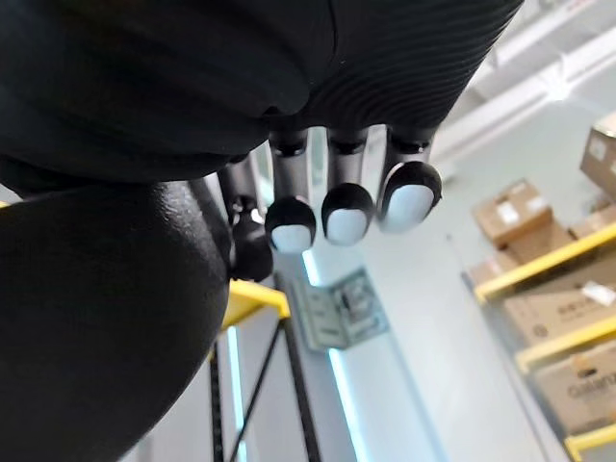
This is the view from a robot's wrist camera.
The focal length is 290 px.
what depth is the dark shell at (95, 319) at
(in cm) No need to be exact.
About 7 centimeters
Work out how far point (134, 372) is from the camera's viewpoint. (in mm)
About 82 millimeters
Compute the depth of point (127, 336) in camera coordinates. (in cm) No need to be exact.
About 8 centimeters
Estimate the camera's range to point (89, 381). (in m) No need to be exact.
About 0.07 meters
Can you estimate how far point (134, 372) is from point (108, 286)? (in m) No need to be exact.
About 0.03 meters
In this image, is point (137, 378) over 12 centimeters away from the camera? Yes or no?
No
